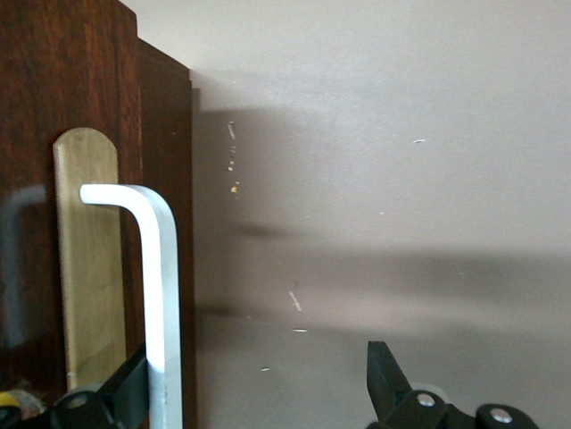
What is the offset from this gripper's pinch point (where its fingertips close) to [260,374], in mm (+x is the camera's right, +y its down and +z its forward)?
(-12, 66, 120)

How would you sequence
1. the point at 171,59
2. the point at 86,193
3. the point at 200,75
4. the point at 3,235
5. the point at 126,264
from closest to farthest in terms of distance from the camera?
the point at 3,235 → the point at 86,193 → the point at 126,264 → the point at 171,59 → the point at 200,75

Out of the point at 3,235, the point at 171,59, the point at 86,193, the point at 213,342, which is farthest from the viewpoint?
the point at 213,342

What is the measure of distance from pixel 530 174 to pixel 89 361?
265 millimetres

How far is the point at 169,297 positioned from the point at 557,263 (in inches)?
9.35

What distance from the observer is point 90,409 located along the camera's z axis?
10.1 cm

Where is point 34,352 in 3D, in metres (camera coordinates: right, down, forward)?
(-0.093, 0.049, 0.126)

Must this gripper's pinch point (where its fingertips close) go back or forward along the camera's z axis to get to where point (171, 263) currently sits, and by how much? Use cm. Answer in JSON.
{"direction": "back", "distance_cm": 3.2}

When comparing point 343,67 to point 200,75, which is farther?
point 200,75

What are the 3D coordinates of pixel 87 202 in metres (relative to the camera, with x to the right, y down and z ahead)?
(-0.081, -0.006, 0.139)

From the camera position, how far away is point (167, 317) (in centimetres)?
13.0

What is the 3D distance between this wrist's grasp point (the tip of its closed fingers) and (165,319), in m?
0.056

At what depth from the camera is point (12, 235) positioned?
11.9cm

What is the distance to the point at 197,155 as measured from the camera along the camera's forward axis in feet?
0.908

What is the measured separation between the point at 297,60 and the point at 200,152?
102mm

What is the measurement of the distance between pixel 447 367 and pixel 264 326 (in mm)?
139

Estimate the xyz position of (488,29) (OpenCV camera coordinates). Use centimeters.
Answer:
(12.7, -11.9, 21.7)

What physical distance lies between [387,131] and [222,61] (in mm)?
136

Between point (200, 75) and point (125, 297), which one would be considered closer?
point (125, 297)

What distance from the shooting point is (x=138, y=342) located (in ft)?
0.573

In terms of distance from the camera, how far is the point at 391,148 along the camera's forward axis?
24.0 centimetres

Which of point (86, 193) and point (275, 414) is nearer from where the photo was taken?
point (86, 193)

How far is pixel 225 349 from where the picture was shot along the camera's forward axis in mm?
290

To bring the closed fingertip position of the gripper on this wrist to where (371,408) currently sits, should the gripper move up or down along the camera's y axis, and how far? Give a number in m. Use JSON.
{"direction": "down", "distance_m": 0.084}

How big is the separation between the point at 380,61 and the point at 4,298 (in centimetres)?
24.0

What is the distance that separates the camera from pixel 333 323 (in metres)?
0.264

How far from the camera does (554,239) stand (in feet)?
0.723
